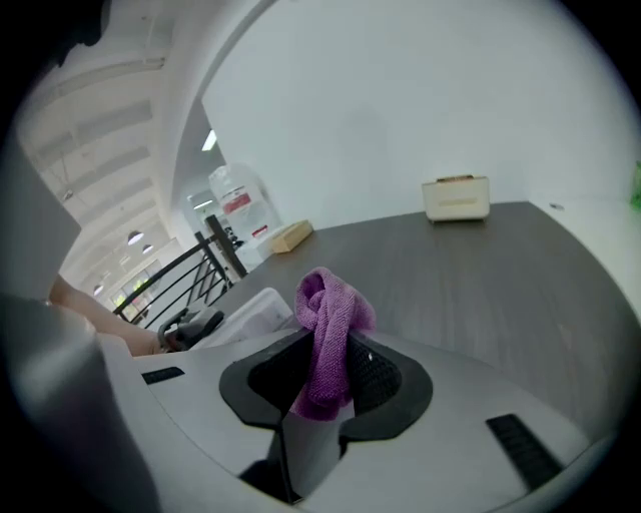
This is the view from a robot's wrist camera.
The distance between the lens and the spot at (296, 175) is 736 millimeters.
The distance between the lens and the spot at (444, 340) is 166 millimeters.
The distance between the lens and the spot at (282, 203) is 883 millimeters.
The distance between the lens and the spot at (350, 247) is 524 millimeters.
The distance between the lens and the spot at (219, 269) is 1890 millimeters.
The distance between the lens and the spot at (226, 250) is 1918 millimeters.
